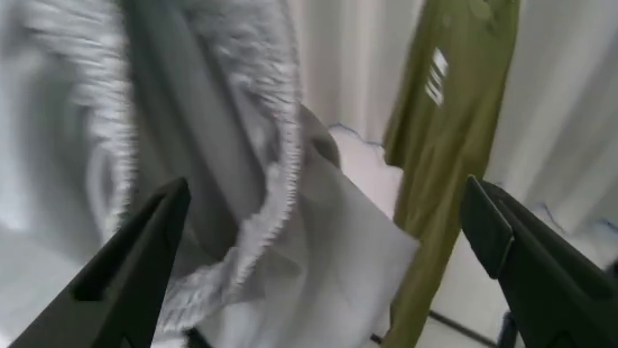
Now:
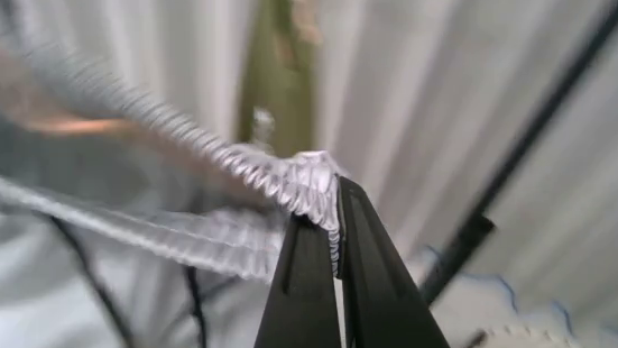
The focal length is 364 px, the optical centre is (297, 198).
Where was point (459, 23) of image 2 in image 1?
out of view
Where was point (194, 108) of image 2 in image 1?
[335, 72]
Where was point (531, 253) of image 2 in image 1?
out of view
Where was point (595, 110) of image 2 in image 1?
out of view
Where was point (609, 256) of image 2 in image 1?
out of view
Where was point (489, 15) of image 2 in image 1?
out of view
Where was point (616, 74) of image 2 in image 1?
out of view
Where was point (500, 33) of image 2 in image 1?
out of view
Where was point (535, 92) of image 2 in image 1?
out of view
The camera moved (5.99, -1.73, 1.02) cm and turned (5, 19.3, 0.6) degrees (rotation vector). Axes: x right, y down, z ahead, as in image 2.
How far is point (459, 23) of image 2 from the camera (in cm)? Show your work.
Same point in image 1: out of view, so can't triangulate
Depth ~ 82.1 cm
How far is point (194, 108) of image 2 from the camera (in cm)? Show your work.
Same point in image 1: (335, 72)
Lens distortion: small
With the camera's turn undone = (335, 72) rotated by (-5, -19.3, -0.6) degrees = (210, 105)
Shift in x = 210 - 194 = 16 px
Pixels from centre = 210 - 297 = -87 px
Depth = (focal length * move right - pixels from centre * move ahead) / shift = (364 * 5.99 - (-87) * 1.02) / 16 = (2180.36 - (-88.74)) / 16 = 2269.1 / 16 = 141.8 cm
